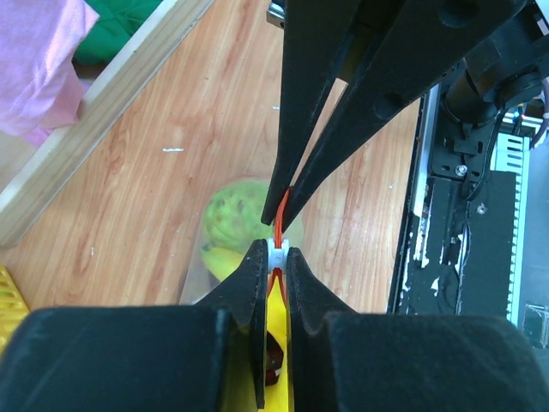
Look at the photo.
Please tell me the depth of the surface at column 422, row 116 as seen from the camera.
0.423 m.

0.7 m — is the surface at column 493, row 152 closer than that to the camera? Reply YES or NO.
YES.

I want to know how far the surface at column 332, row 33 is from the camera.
0.090 m.

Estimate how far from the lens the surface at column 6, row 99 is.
0.219 m.

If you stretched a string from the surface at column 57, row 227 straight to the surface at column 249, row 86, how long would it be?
0.299 m.

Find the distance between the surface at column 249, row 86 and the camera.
0.441 m.

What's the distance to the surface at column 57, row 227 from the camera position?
0.407 m.

